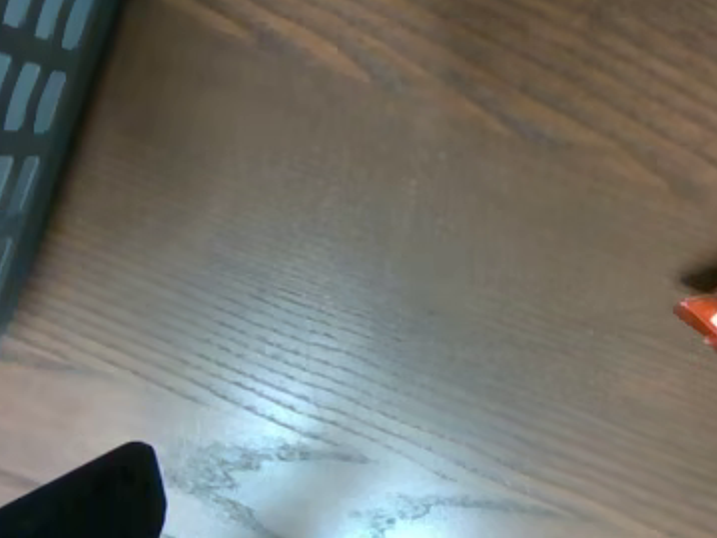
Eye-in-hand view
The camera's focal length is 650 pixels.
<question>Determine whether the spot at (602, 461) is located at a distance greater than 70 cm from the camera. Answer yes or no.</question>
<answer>no</answer>
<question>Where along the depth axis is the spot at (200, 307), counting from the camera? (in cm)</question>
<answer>35.2</answer>
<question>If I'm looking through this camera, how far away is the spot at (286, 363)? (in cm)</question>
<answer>35.1</answer>
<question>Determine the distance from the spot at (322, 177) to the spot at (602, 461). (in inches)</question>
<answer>8.4</answer>
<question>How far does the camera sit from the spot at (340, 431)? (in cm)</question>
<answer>35.2</answer>
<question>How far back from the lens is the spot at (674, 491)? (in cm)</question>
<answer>33.7</answer>
